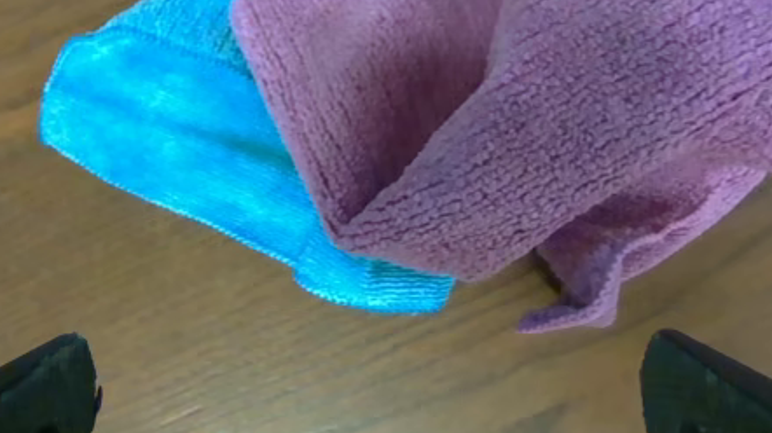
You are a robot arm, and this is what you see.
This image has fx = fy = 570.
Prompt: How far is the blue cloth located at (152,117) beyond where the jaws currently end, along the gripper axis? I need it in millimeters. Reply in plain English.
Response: For the fingertips to be even with the blue cloth located at (152,117), the arm must advance 156mm.

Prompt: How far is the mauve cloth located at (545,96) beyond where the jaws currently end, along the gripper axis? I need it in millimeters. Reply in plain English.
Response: For the fingertips to be even with the mauve cloth located at (545,96), the arm must advance 69mm.

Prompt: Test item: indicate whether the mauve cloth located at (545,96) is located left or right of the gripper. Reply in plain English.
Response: Aligning the TCP with the mauve cloth located at (545,96) requires a shift to the right.

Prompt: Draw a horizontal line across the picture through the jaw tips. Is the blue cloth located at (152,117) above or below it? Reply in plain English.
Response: The blue cloth located at (152,117) appears above the jaw tips in the picture.

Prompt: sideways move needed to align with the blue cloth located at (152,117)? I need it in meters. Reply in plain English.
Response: The horizontal offset in the image from the tool tip to the blue cloth located at (152,117) is 0.089m to the left.

